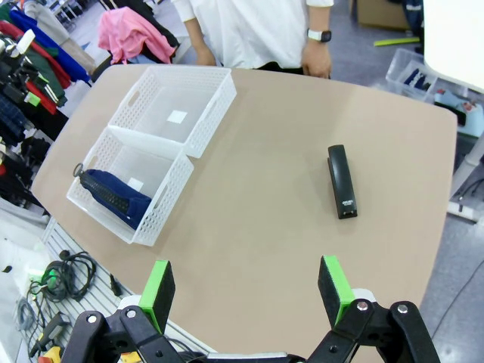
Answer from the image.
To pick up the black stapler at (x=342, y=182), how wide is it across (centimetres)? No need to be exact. ~3 cm
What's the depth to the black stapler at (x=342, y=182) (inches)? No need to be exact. ~17 in
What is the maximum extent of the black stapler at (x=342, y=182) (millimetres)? ~119 mm
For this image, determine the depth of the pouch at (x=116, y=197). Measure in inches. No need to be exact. ~20 in
